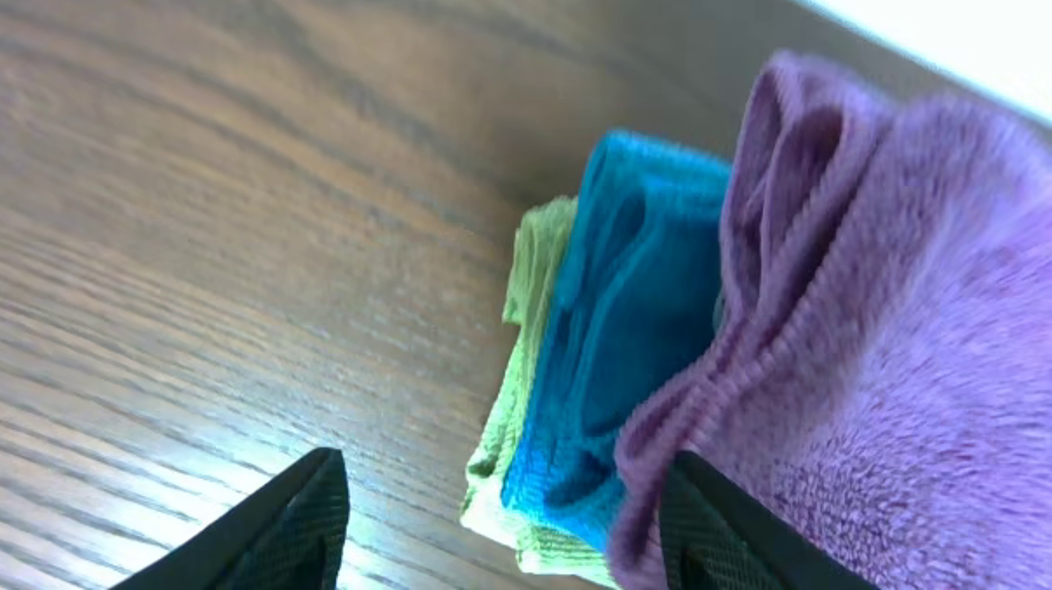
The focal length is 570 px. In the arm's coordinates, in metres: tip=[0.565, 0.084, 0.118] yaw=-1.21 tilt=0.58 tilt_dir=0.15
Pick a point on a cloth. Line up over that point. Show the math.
Cloth: pixel (627, 331)
Going straight down, the gripper lands at: (452, 401)
Error right in the image ≈ 0.040 m
Error up in the image ≈ 0.026 m
Image right, in the arm's axes = (cos(yaw), sin(yaw)) = (cos(-1.21), sin(-1.21)) = (0.353, -0.936)
Image up, in the arm's axes = (-sin(yaw), cos(yaw)) = (0.936, 0.353)
Move = error right × image right + error up × image up = 0.040 × (0.353, -0.936) + 0.026 × (0.936, 0.353) = (0.038, -0.028) m
New position = tip + move = (0.565, 0.084) + (0.038, -0.028) = (0.603, 0.056) m
Length of the move = √(0.038² + (-0.028)²) = 0.047 m
Lined up before moving (within 0.02 m)? 0.047 ≥ 0.02, so no
